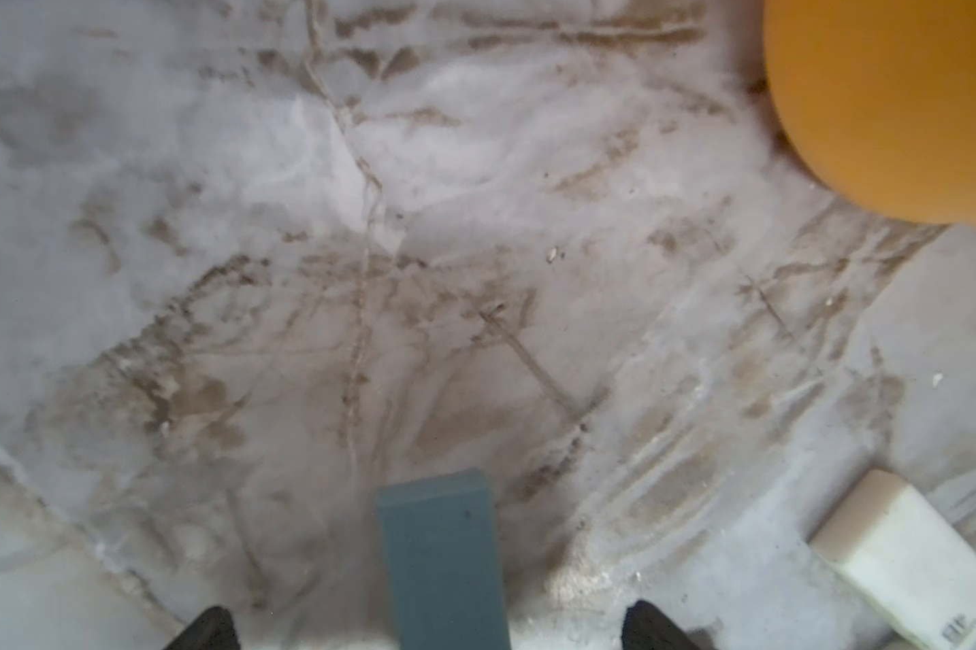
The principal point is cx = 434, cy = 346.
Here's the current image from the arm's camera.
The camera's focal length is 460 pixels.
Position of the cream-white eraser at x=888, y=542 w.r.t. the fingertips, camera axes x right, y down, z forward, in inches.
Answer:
(4.2, -0.5, 0.4)
